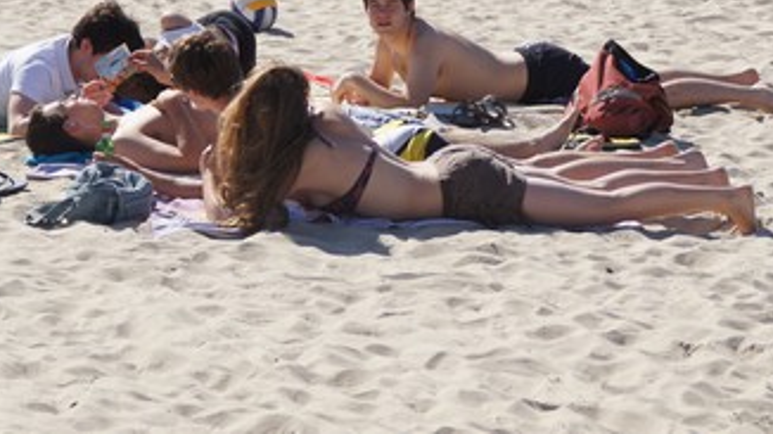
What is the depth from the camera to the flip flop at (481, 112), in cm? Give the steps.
Edge pixels: (448, 119), (511, 119)
True size across the view ≈ 23.5 cm
Size in pixels = 511 - 448 = 63 px
Focal length ≈ 4090 px
Depth = focal length * true size / size in pixels = 4090 * 23.5 / 63 = 1525.6 cm
